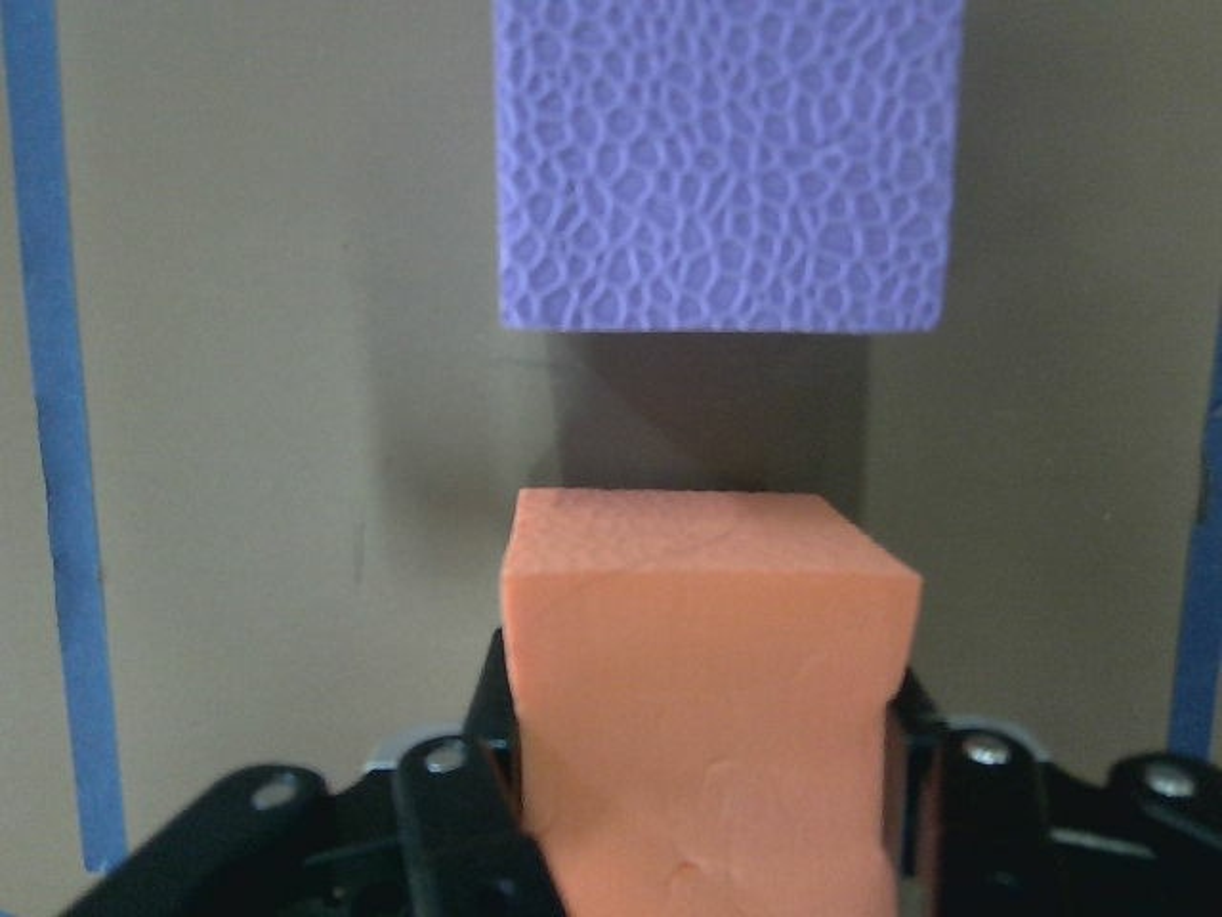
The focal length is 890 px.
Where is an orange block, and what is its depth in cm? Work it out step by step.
Position in the image: (707, 644)
Edge pixels: (516, 703), (884, 703)
Apparent size = 884 - 516 = 368 px
Physical size ≈ 5.3 cm
Distance = focal length * physical size / apparent size = 890 * 5.3 / 368 = 12.8 cm
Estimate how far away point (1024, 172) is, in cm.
17.8
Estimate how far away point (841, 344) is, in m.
0.184
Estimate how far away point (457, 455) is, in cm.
18.6
